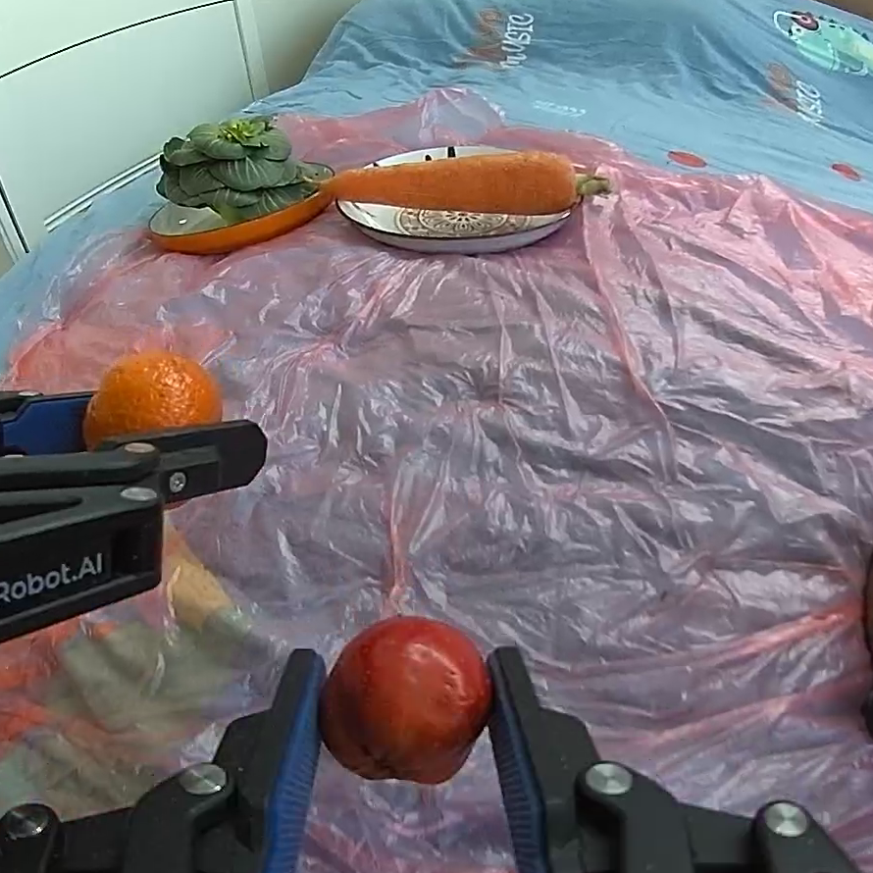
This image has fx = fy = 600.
(1) What's the camera depth reading for the red fruit @ (x=407, y=693)? Give it in m. Just the number.
Solution: 0.098
(2) To grasp the red fruit @ (x=407, y=693), what opening width is needed? Give it in m. Just the number.
Solution: 0.030
